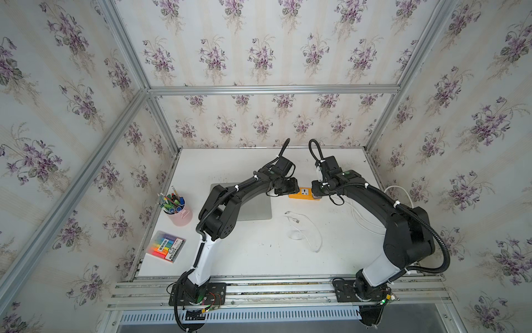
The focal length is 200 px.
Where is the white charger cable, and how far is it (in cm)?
(298, 221), 92.3 cm
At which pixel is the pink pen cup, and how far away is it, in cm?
(174, 205), 83.8 cm
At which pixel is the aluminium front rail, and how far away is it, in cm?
(243, 292), 75.3 cm
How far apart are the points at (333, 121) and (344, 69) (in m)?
0.29
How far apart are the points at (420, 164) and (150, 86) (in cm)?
125.7
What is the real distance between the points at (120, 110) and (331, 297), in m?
1.08
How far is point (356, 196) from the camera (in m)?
0.59
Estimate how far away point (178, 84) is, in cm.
95.3
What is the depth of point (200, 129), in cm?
114.7
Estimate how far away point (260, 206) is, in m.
0.98
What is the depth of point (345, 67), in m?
0.93
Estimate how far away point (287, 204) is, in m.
0.98
